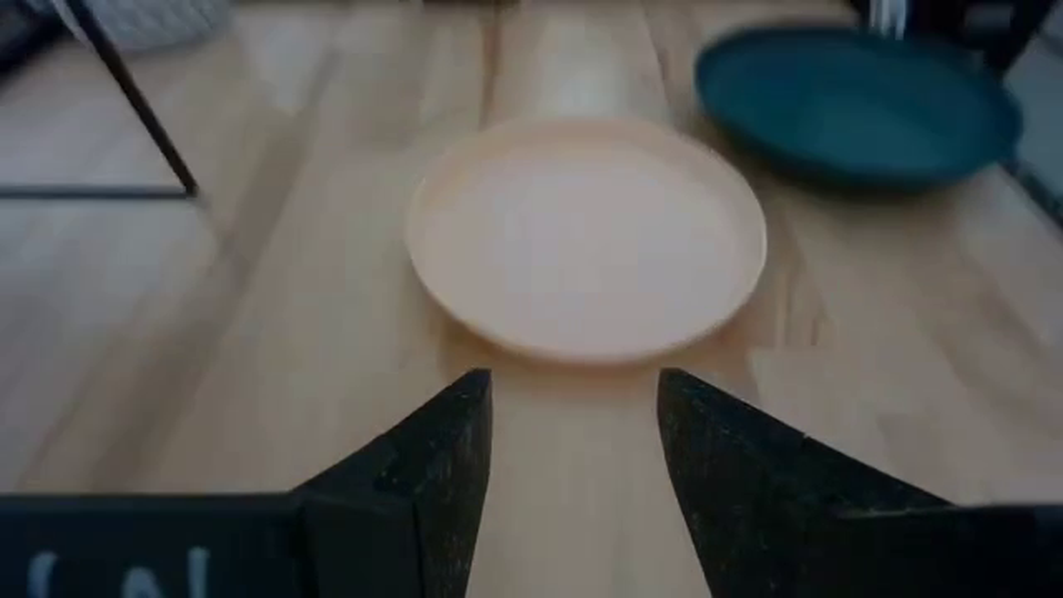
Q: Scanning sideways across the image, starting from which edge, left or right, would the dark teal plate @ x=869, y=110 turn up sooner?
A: right
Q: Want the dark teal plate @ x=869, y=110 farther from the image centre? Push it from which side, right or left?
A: left
